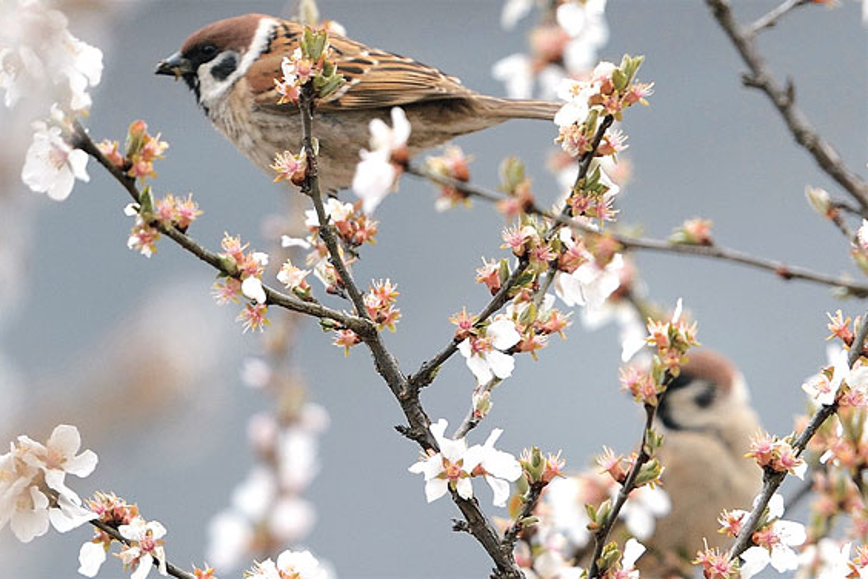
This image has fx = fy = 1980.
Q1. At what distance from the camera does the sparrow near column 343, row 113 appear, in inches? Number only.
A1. 25.0

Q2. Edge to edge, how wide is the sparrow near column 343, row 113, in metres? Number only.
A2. 0.049

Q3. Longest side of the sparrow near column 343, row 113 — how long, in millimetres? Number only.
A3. 128

